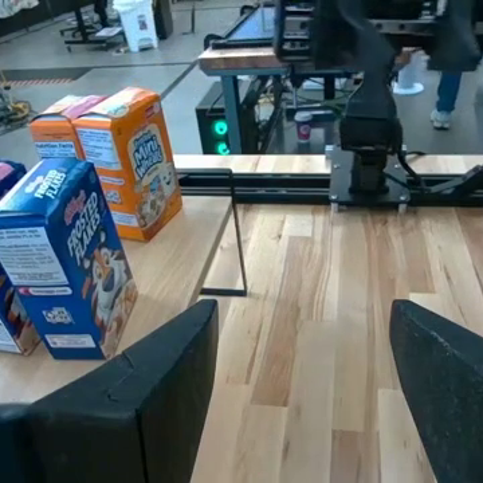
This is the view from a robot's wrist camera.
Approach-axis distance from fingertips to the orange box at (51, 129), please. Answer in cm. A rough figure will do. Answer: 28 cm.
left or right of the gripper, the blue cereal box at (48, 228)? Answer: Left.
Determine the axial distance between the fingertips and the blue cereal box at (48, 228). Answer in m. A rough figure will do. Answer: 0.13 m.
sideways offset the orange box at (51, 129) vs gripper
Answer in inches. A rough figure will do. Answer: Left: 8 in.
